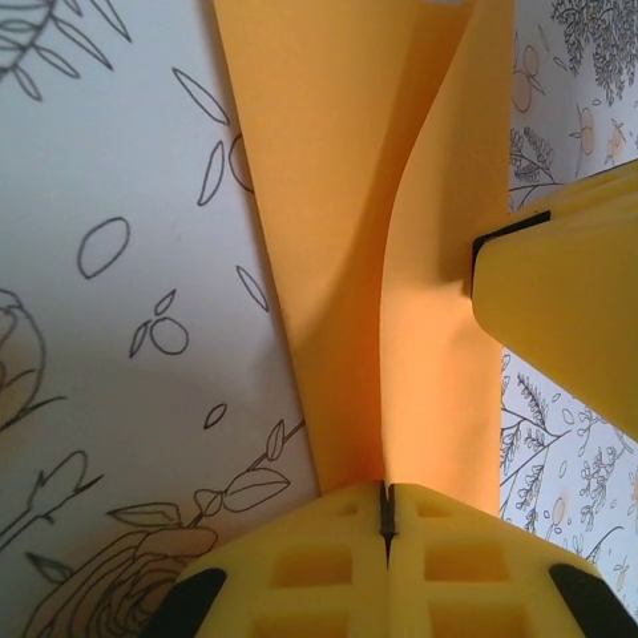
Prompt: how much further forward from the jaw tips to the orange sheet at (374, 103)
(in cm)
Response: 2.8

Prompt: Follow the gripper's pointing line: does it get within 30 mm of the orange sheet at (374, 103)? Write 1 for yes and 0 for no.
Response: 0

